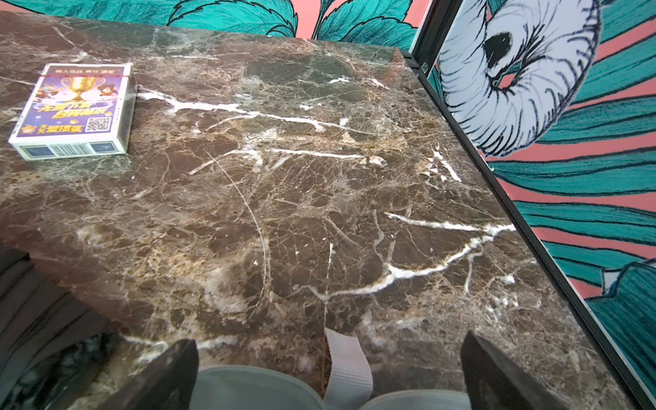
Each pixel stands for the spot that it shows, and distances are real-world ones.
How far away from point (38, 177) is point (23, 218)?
31 millimetres

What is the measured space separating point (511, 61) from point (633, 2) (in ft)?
0.351

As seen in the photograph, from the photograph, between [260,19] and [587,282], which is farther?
[260,19]

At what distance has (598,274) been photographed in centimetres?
24.8

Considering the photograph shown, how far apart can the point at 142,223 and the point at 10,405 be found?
0.097 meters

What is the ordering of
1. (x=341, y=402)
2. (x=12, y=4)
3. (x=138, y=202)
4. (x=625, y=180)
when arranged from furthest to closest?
(x=12, y=4) → (x=625, y=180) → (x=138, y=202) → (x=341, y=402)

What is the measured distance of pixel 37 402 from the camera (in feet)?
0.334

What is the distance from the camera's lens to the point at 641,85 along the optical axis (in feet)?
0.715

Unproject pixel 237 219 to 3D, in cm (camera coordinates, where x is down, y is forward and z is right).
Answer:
(0.9, 18.9, -6.4)

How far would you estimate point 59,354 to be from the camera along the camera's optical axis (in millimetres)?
104

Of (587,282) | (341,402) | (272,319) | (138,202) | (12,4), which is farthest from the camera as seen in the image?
(12,4)

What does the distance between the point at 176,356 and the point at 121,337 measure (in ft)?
0.257

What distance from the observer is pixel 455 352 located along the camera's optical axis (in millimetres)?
169

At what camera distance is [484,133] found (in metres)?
0.364

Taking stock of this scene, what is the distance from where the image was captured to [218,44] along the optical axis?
0.311 m

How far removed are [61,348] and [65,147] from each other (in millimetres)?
142

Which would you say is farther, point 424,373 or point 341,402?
point 424,373

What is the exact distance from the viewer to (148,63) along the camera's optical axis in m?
0.263

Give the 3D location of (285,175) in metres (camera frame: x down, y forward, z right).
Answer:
(-0.023, 0.220, -0.035)

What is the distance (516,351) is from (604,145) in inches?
7.83

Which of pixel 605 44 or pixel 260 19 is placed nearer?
pixel 605 44

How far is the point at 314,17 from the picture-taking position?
39.0 cm

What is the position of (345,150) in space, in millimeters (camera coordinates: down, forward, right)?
(-48, 251, 16)
